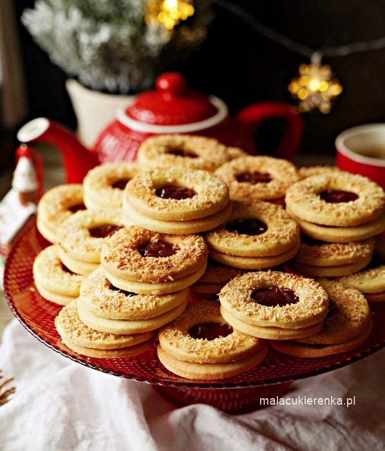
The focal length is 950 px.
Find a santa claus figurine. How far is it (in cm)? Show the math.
Location: (26, 176)
Edges: (22, 144), (28, 202)
Size in the image = sqrt((28 - 22)^2 + (202 - 144)^2) = 58 px
True size: about 4.8 cm
Depth = focal length * true size / size in the image = 950 * 4.8 / 58 = 78.6 cm
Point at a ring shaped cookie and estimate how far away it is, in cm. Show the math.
Location: (209, 367)
Edges: (164, 366), (264, 357)
Size in the image = sqrt((264 - 164)^2 + (366 - 357)^2) = 100 px
True size: about 6.2 cm
Depth = focal length * true size / size in the image = 950 * 6.2 / 100 = 58.9 cm
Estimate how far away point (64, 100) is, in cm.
102.7
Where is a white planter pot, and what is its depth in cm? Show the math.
Location: (93, 109)
Edges: (75, 80), (99, 134)
Size in the image = sqrt((99 - 75)^2 + (134 - 80)^2) = 59 px
True size: about 5.8 cm
Depth = focal length * true size / size in the image = 950 * 5.8 / 59 = 93.4 cm
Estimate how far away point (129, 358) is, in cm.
60.0
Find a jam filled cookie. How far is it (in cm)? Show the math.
Location: (207, 345)
Edges: (158, 335), (265, 355)
Size in the image = sqrt((265 - 158)^2 + (355 - 335)^2) = 109 px
True size: about 6.7 cm
Depth = focal length * true size / size in the image = 950 * 6.7 / 109 = 58.4 cm
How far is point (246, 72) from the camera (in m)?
0.969
